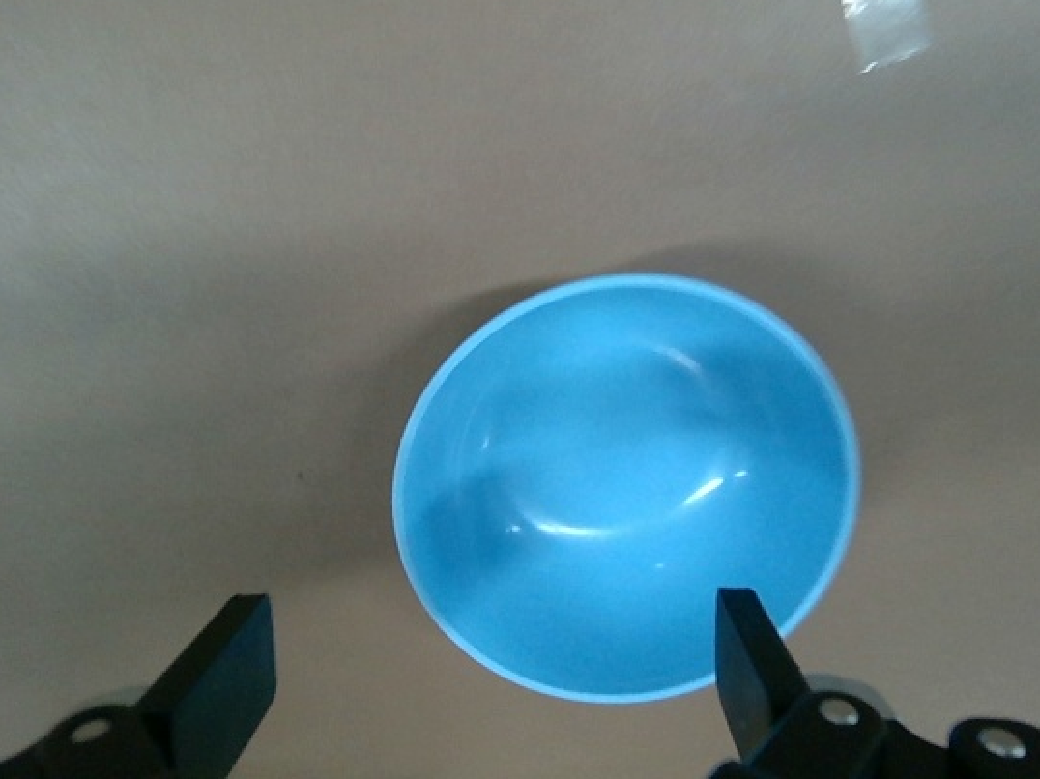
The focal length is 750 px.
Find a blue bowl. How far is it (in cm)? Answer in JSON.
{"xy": [631, 449], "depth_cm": 26.6}
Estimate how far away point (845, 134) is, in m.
0.251
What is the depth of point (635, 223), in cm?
25.6
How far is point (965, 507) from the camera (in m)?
0.284
